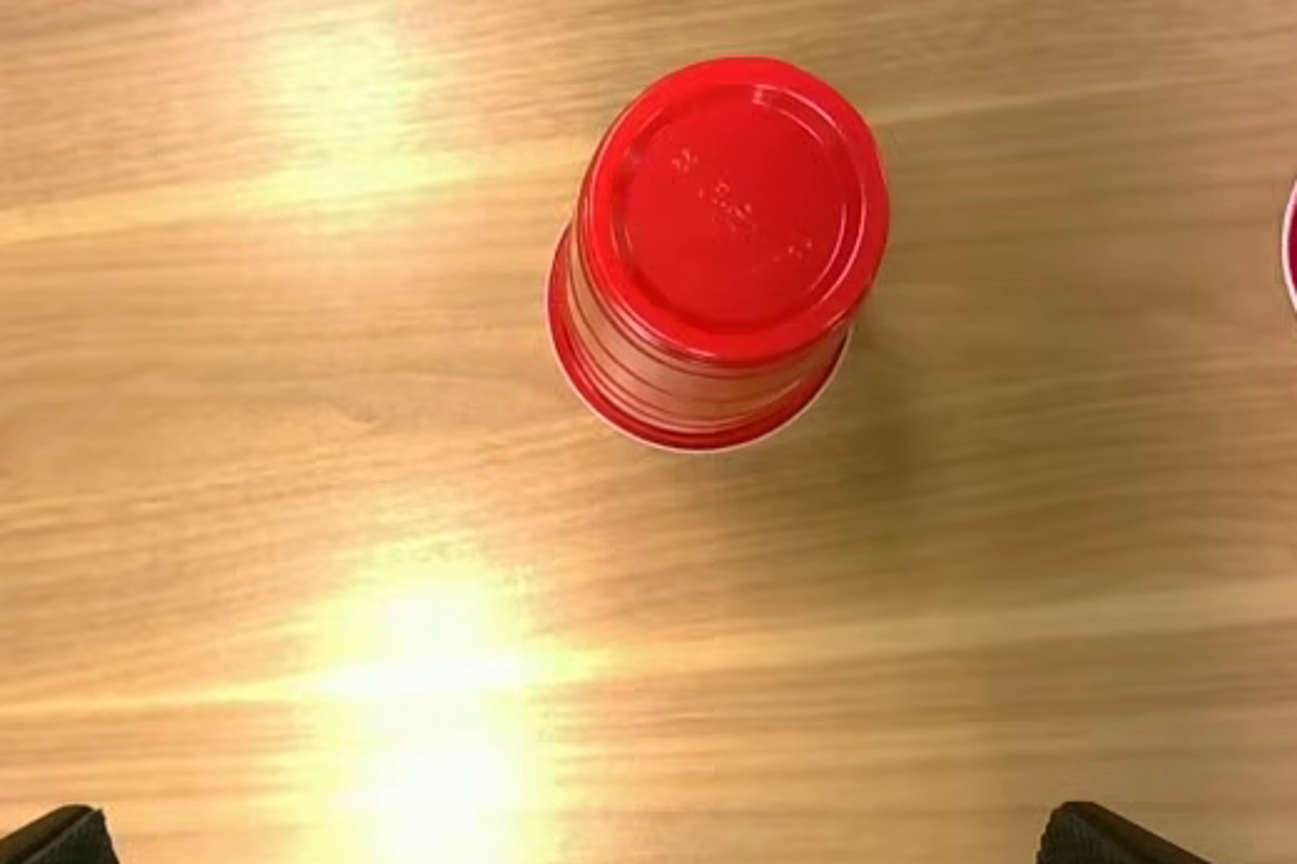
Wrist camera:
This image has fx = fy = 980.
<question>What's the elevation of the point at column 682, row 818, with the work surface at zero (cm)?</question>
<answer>0.0</answer>
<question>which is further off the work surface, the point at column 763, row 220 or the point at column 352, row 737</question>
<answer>point at column 763, row 220</answer>
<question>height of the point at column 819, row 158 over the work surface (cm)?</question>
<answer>10.8</answer>
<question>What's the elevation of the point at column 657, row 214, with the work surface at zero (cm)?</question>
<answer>10.9</answer>
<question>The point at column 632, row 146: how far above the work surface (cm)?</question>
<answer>10.9</answer>
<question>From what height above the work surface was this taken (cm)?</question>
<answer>31.2</answer>
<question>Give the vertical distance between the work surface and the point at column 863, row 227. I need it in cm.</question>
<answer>10.8</answer>
